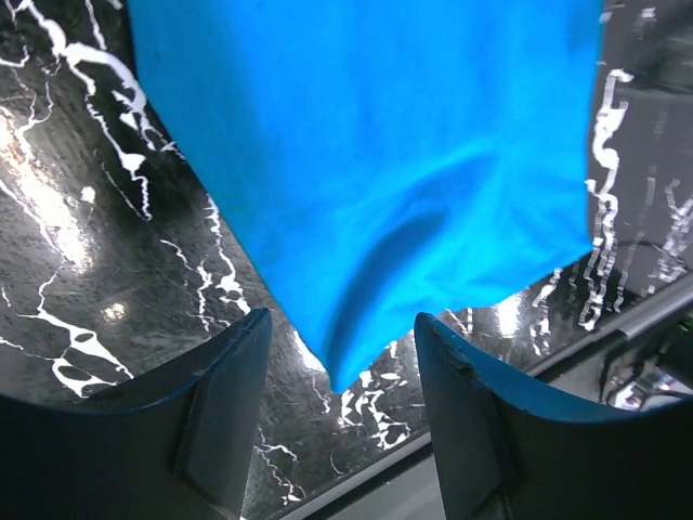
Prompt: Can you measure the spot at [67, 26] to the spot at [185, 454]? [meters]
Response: 0.14

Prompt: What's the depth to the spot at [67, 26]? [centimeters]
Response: 14

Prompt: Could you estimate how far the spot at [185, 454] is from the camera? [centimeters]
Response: 7

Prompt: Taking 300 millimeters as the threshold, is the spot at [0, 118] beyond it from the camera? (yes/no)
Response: No

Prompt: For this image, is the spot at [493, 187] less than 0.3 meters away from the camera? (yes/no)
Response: Yes

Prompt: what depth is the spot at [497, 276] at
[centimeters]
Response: 24

